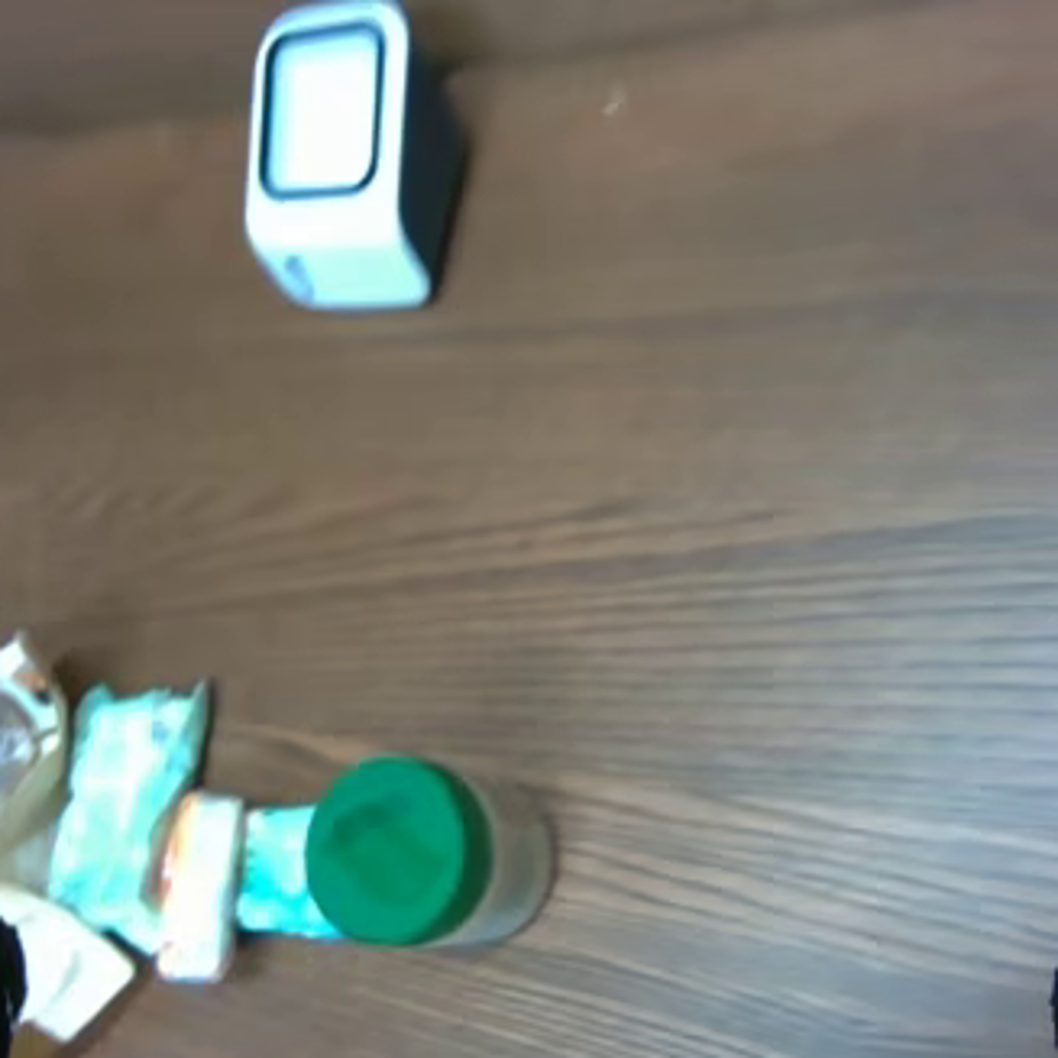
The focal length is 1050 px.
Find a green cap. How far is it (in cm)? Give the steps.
Pixel: (396, 829)
Opposite edges: (397, 758), (397, 943)
Apparent size = 943 - 758 = 185 px
Real size ≈ 6.3 cm
Depth = focal length * real size / apparent size = 1050 * 6.3 / 185 = 35.8 cm
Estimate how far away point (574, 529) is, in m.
0.48
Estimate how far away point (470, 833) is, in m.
0.36
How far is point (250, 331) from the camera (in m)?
0.59
